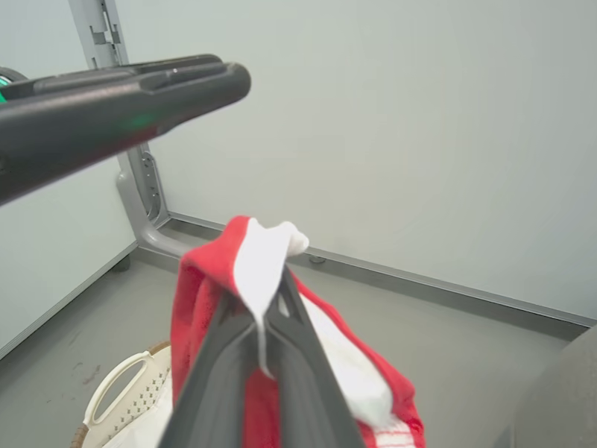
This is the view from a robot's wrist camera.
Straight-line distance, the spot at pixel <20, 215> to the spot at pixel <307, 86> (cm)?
Roughly 51.2 centimeters.
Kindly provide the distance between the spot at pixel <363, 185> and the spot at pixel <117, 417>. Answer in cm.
approx 52.4 centimeters
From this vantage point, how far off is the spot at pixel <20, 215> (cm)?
Depth: 53.6 centimeters.
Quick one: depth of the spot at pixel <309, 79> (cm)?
Approximately 60.4 centimeters.
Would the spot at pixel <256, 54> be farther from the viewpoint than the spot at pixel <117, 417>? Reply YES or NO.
YES
